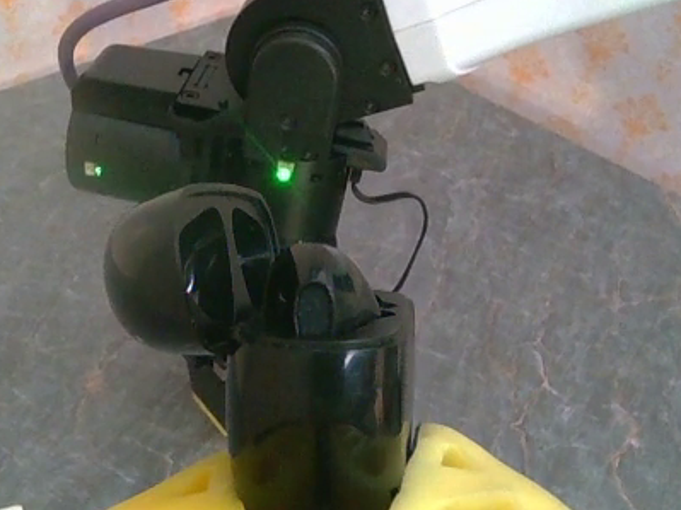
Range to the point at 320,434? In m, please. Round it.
0.07 m
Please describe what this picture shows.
A glossy black object with a rounded, open upper part is positioned between two yellow gripper fingers, with a black and white robotic arm bearing green lights behind it.
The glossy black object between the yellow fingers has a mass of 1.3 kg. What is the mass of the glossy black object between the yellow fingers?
The glossy black object has a mass of 1.3 kg.
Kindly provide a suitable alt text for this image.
Yellow gripper fingers beside a glossy black object, with a robotic arm in the background.
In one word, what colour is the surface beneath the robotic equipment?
Grey
